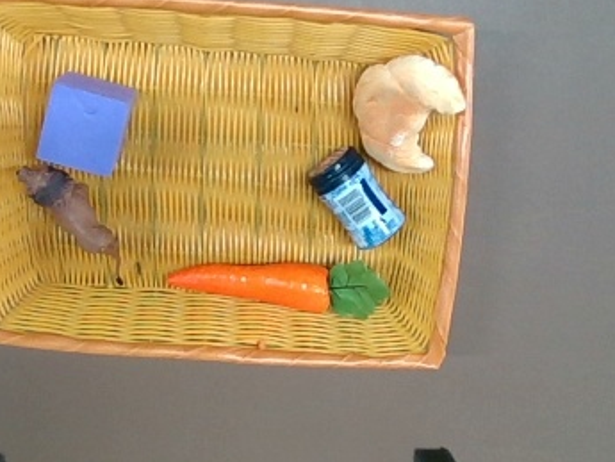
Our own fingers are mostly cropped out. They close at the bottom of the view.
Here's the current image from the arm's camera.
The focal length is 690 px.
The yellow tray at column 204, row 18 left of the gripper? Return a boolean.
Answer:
true
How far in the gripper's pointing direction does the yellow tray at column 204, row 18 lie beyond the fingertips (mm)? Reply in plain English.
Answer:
376 millimeters ahead.
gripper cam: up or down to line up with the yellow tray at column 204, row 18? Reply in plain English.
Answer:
The gripper should go up.
